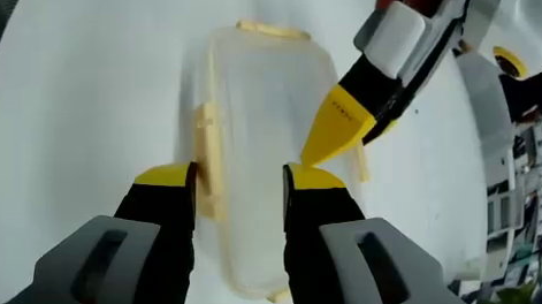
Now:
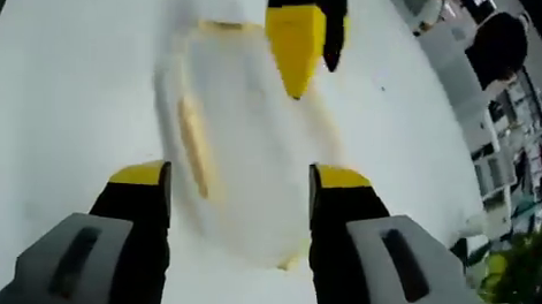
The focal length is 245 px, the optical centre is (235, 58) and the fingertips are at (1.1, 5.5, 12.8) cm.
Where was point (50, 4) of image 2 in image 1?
out of view
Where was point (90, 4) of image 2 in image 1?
out of view
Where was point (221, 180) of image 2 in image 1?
[233, 198]
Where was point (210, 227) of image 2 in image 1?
[210, 247]
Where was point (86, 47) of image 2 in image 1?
[114, 33]
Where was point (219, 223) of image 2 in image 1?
[220, 245]
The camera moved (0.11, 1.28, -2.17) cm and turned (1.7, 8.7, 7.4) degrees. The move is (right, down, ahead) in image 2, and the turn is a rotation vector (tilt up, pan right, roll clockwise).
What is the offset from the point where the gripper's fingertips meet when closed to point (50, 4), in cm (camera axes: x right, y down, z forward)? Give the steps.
Match in image 1: out of view, so can't triangulate
Depth by eye ≈ 20.0 cm
Right of the camera ≈ -19.8 cm
Down from the camera ≈ -5.8 cm
Offset = (right, down, depth) - fingertips = (-19.8, -5.8, 20.0) - (1.1, 5.5, 12.8) = (-20.9, -11.3, 7.2) cm
Between the fingers? no
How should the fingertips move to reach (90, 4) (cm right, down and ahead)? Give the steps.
Match in image 1: out of view, so can't triangulate
Depth by eye ≈ 22.6 cm
Right of the camera ≈ -15.7 cm
Down from the camera ≈ -5.9 cm
Offset = (right, down, depth) - fingertips = (-15.7, -5.9, 22.6) - (1.1, 5.5, 12.8) = (-16.8, -11.4, 9.8) cm
Between the fingers? no
